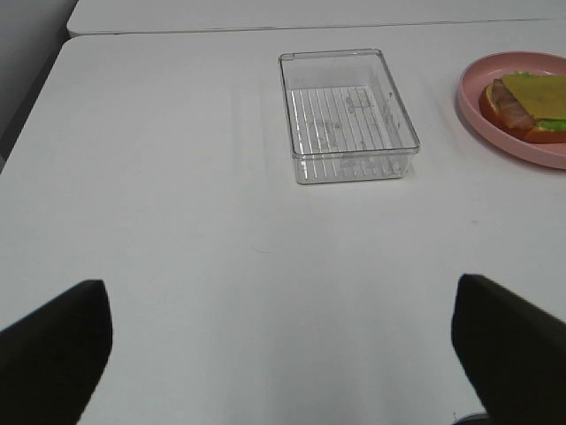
- how far away is the point at column 48, row 35 from the camera in this shot
- About 72.4 cm
- camera to the point at column 267, row 246 distance pls
- About 42.5 cm
- Which is further into the scene, the point at column 314, row 319 or the point at column 28, row 352?
- The point at column 314, row 319
- How far into the scene is the point at column 437, row 333, counting from the camera?
- About 36.7 cm
- How far is the point at column 71, row 56 to the point at column 48, row 35?
- About 12.3 cm
- What's the distance to the point at column 71, row 56 from the camera position?
- About 64.5 cm
- What distance is the point at column 286, row 14 from the camera at?
- About 72.8 cm
